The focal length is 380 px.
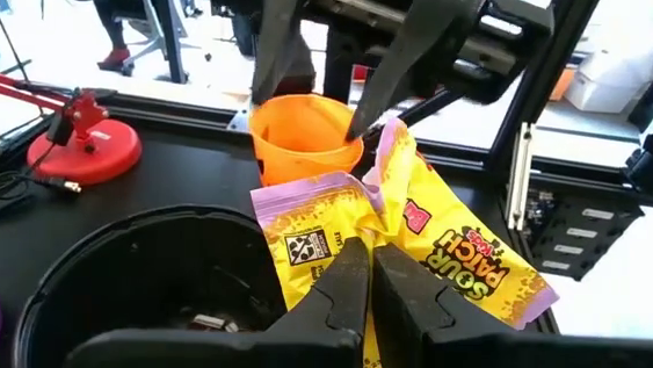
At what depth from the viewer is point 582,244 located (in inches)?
25.35

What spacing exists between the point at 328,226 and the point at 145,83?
751 millimetres

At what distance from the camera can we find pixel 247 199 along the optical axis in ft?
1.708

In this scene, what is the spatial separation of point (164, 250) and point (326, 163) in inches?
7.63

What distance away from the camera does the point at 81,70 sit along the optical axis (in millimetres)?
2582

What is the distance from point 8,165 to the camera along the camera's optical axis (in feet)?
1.687

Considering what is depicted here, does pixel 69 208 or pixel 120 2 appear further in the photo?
pixel 120 2

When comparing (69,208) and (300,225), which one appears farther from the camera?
(69,208)

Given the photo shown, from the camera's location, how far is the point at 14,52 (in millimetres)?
2571

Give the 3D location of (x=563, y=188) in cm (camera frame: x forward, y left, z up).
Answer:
(59.4, -37.1, -0.7)

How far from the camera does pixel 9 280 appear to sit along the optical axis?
1.270 ft

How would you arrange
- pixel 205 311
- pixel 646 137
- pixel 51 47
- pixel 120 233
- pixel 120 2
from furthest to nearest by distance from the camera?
1. pixel 51 47
2. pixel 120 2
3. pixel 646 137
4. pixel 205 311
5. pixel 120 233

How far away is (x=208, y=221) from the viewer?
311mm

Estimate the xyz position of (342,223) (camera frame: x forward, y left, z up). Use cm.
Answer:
(11.4, -0.5, -1.2)

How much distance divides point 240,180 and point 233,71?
8.035 ft

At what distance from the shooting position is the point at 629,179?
2.009 ft

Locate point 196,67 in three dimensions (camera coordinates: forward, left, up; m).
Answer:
(2.760, 0.962, 0.856)

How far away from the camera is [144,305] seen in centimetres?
32.4

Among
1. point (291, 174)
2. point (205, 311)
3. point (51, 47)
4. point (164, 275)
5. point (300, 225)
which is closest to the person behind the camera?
point (300, 225)

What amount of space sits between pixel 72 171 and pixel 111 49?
2.675 meters

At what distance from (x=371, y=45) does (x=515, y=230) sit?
41.0cm

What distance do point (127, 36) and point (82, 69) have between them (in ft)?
1.256

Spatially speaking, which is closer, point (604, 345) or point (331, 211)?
point (604, 345)
